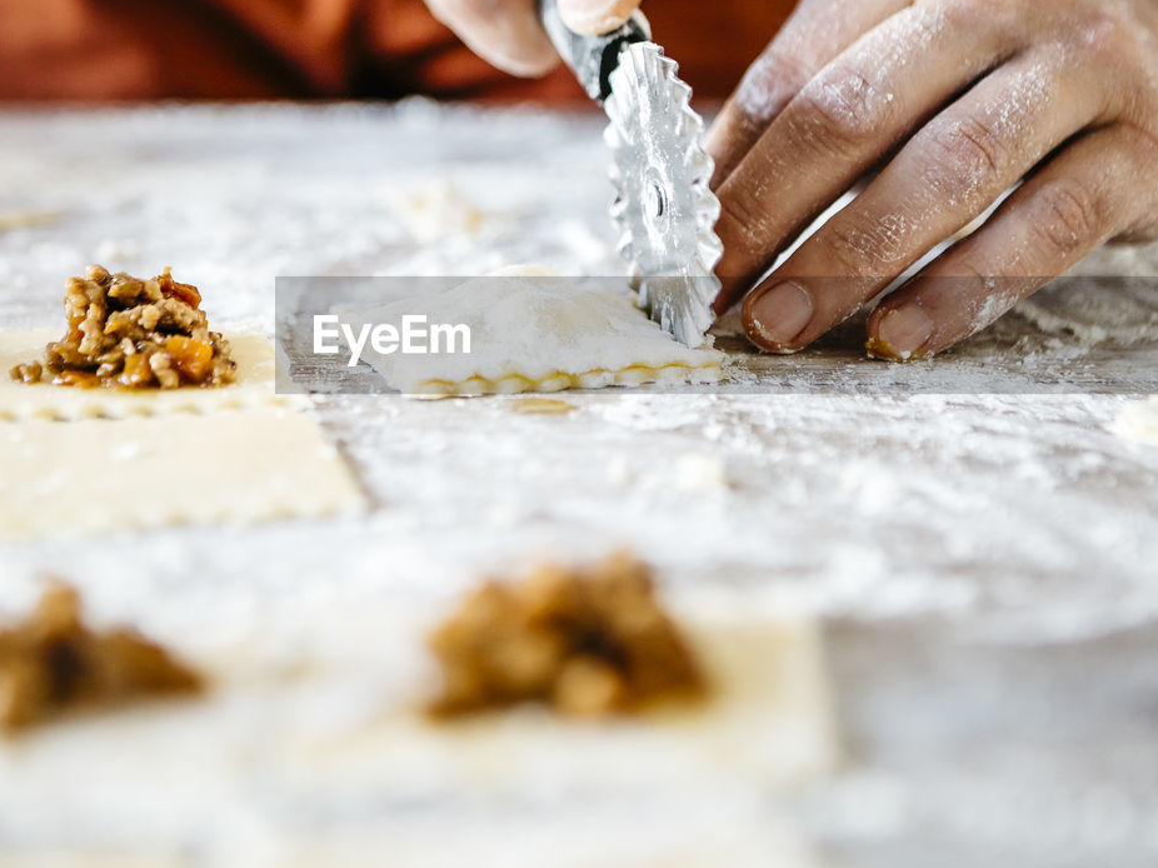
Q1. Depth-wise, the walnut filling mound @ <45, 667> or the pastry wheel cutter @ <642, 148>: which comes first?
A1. the walnut filling mound

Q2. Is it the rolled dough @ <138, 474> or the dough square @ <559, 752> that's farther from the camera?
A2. the rolled dough

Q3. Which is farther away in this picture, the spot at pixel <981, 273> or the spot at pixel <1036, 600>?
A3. the spot at pixel <981, 273>

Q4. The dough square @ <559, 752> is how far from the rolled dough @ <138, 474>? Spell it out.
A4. ten centimetres

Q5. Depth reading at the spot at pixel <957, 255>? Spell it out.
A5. thirty-three centimetres

